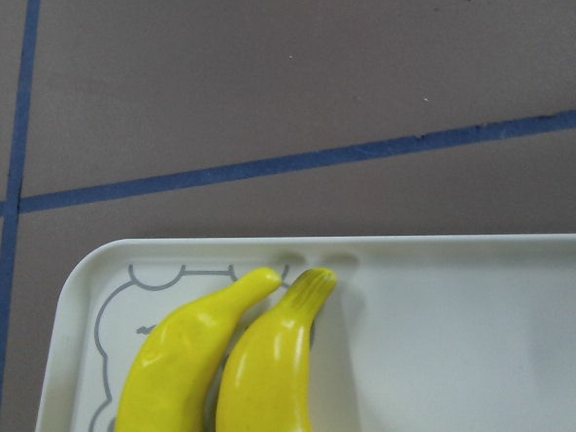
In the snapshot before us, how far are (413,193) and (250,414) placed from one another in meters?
0.130

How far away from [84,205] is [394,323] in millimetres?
183

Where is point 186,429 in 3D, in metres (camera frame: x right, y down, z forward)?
(-0.042, 0.089, 0.187)

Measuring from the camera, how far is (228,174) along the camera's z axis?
0.823 feet

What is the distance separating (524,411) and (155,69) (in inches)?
10.53

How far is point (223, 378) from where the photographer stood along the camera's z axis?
19.4 centimetres

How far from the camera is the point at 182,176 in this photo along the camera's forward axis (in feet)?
0.838

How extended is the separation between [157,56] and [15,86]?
98 mm

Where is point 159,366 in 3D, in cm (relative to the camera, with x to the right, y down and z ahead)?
(-5.4, 6.4, 19.2)

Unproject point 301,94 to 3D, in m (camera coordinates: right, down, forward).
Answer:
(0.008, -0.069, 0.257)

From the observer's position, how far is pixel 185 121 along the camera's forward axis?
26.5 cm

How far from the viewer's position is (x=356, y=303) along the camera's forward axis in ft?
0.710

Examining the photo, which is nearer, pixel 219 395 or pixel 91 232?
pixel 219 395

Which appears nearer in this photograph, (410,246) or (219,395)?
(219,395)

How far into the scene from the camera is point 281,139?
251 millimetres

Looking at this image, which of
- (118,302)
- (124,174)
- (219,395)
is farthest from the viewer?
(124,174)

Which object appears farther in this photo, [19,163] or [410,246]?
[19,163]

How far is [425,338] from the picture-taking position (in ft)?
0.677

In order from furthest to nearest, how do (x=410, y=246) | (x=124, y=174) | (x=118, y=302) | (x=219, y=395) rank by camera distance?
1. (x=124, y=174)
2. (x=118, y=302)
3. (x=410, y=246)
4. (x=219, y=395)

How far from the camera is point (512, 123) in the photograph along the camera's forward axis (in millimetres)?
230

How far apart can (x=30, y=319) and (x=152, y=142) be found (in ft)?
0.387

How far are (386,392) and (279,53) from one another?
0.194 meters

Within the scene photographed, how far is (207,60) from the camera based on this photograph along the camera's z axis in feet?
0.903
